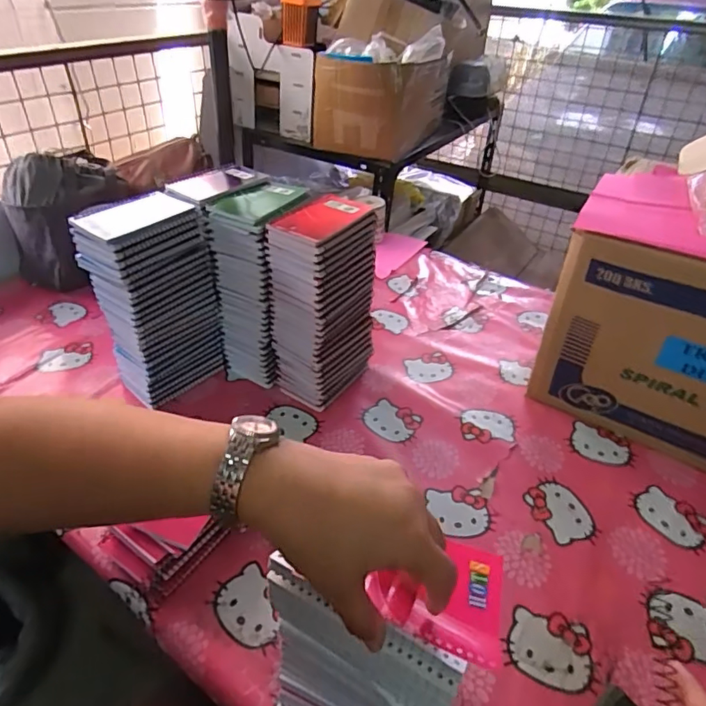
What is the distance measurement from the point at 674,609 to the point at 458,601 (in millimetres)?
379

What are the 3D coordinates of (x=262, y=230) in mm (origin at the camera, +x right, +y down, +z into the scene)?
(-116, -158, 649)

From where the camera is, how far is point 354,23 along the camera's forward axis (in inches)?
45.61

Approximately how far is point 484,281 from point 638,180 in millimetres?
394

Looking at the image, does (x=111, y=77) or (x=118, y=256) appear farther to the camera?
(x=111, y=77)

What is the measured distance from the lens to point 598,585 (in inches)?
23.31

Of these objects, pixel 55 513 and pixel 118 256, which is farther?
pixel 118 256

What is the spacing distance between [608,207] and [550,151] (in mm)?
1271

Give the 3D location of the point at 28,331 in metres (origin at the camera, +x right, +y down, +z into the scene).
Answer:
(-0.575, -0.041, 0.897)

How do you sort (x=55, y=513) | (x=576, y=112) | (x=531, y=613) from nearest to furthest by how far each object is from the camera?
(x=55, y=513), (x=531, y=613), (x=576, y=112)

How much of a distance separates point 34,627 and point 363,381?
0.869 m

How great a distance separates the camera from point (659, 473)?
724mm

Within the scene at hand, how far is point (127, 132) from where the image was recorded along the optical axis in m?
1.142

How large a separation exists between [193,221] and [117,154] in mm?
654

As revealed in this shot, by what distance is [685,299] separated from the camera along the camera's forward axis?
61.8cm

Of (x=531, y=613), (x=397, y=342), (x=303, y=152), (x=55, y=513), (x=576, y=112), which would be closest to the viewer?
(x=55, y=513)

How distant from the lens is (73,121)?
1.037 m

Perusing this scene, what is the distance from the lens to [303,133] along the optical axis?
4.251 ft

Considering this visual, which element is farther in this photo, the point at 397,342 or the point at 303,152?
the point at 303,152

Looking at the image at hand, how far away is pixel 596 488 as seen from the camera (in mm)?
700

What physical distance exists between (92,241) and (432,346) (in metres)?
0.564

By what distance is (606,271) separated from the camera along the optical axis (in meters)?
0.648

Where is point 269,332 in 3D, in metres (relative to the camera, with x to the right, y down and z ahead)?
(-0.124, -0.032, 0.755)
